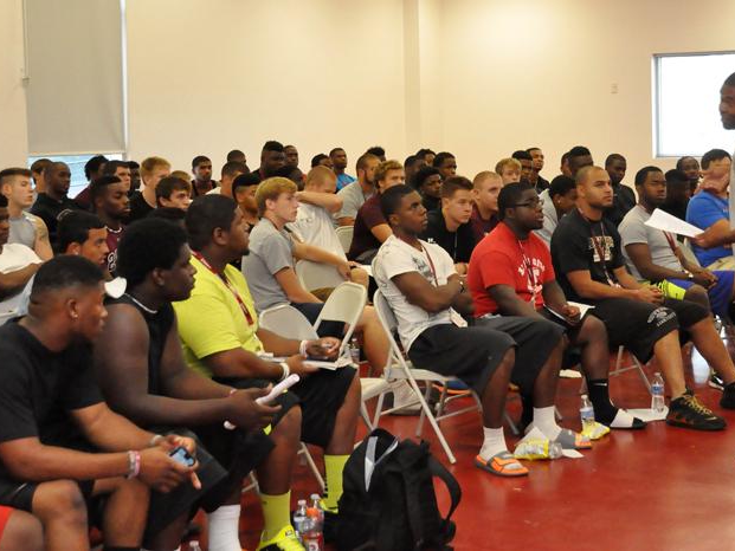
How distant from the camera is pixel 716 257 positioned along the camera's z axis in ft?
24.3

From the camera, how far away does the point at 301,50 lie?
1392 cm

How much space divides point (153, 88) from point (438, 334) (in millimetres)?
7190

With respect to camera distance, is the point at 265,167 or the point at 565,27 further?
the point at 565,27

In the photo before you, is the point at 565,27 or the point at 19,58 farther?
the point at 565,27

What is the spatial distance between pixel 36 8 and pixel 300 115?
4432 mm

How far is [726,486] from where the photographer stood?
15.5 feet

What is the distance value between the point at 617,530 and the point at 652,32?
12734mm

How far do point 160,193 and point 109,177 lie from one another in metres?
0.66

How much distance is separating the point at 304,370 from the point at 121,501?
1.20 metres

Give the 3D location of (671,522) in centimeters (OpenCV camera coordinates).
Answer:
(119, 96, 429)

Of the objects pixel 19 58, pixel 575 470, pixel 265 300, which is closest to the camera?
pixel 575 470

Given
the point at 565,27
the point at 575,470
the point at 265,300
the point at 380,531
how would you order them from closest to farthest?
the point at 380,531 → the point at 575,470 → the point at 265,300 → the point at 565,27

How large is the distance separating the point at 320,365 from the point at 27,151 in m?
6.57

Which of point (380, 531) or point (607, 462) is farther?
point (607, 462)

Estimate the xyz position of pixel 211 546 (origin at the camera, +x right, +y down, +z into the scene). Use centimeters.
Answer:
(-53, 92, 373)

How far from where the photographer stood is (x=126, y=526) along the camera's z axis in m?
3.14

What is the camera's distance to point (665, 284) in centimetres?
647

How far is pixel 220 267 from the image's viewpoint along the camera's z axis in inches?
166

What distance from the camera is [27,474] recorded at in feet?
9.61

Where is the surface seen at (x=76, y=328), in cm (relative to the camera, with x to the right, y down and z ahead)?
(-80, 14, 304)

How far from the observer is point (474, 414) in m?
6.18

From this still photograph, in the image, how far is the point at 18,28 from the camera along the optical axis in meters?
9.74
